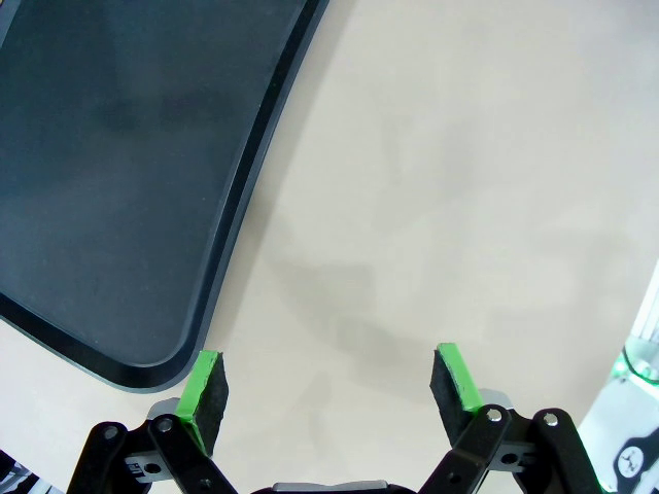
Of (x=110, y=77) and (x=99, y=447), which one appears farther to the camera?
(x=110, y=77)

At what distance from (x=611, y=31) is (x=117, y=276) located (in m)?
0.387

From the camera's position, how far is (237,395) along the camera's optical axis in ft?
0.752

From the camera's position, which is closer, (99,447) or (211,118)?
(99,447)

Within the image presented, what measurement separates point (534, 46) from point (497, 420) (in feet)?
0.723

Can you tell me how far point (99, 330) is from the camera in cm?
21.8

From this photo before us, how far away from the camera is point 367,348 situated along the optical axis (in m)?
0.223

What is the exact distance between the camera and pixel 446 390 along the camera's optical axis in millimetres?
119

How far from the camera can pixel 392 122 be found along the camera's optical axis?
198 millimetres

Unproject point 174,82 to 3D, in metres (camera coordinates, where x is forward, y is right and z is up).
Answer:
(0.191, -0.090, 0.100)

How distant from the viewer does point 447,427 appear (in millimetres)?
114

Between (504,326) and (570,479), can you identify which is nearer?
(570,479)

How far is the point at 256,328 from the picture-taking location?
220mm

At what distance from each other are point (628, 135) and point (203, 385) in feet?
0.980

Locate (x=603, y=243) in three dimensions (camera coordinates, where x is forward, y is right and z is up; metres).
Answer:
(0.211, 0.192, 0.007)

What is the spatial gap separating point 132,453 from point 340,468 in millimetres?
197

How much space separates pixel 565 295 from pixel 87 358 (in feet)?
1.087

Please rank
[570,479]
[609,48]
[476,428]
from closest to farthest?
[570,479], [476,428], [609,48]

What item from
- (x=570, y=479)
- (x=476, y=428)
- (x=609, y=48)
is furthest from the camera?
(x=609, y=48)

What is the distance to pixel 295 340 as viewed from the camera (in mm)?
222

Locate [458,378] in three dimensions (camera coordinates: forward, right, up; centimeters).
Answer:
(11.3, 4.2, -4.1)

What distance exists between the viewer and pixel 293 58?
0.604 feet

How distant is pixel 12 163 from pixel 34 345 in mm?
142
